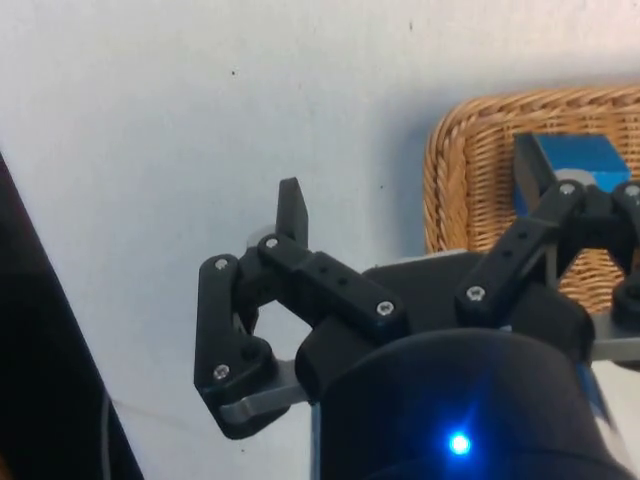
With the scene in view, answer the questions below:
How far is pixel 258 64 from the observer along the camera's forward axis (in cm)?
38.6

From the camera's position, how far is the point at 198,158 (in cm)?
42.9

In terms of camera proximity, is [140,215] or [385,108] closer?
[385,108]

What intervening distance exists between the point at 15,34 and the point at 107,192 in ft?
0.393

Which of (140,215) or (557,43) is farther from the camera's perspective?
(140,215)

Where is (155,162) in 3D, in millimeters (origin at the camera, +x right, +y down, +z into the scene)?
(-119, -63, 435)

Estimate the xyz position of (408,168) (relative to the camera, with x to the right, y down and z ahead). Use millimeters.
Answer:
(60, -57, 422)

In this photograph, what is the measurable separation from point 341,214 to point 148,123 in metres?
0.149

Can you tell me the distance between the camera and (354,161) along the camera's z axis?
0.422m

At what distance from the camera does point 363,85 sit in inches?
15.30

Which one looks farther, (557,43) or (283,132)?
(283,132)

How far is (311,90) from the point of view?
0.393m

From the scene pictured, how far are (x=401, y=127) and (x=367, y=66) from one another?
4.7 cm

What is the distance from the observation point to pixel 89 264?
497 mm

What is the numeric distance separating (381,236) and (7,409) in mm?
912

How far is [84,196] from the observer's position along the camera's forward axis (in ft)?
1.500

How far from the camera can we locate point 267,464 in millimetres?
648

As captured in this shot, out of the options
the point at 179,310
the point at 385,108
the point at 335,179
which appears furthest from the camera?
the point at 179,310

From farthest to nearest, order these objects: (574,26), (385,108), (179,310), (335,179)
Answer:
(179,310), (335,179), (385,108), (574,26)

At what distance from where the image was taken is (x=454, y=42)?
36.8 centimetres

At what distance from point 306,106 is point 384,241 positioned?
121 millimetres

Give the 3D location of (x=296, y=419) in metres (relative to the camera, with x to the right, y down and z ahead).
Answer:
(-0.025, 0.165, 0.598)

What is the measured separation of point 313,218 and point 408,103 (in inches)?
4.38
